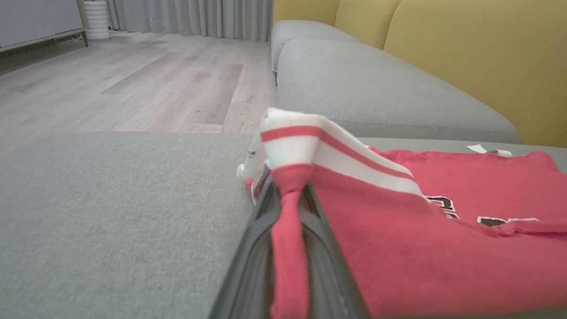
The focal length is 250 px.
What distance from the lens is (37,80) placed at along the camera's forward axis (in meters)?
1.48

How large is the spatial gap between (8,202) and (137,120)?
1046 millimetres

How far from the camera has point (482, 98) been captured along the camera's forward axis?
2.502 feet

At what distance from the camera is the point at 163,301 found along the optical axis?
15.5cm

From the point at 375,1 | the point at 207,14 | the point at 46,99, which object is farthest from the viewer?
the point at 207,14

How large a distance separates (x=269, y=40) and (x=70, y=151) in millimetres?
3389

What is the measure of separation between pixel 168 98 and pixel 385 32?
1309 mm

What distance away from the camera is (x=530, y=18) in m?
0.63

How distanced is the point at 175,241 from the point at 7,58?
8.872 feet

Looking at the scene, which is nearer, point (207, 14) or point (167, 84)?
point (167, 84)

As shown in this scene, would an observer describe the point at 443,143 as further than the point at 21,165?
Yes

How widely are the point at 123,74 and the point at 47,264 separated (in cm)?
189.3

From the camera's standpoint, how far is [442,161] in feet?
1.06

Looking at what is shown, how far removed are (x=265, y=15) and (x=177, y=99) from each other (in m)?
2.34

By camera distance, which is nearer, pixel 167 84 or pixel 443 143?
pixel 443 143

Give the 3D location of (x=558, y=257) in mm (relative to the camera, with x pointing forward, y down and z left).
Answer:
(183, 76, -215)

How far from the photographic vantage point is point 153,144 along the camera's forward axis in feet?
1.08

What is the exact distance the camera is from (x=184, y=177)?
0.871 ft

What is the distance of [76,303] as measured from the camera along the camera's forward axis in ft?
0.49

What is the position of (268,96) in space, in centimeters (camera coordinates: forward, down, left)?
(157.7, -39.4, 9.1)

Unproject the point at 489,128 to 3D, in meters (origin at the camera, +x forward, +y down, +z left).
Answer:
(0.575, -0.072, -0.483)

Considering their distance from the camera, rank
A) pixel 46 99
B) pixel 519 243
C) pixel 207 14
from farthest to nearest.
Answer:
pixel 207 14 → pixel 46 99 → pixel 519 243

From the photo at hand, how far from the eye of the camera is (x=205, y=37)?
317.2 centimetres
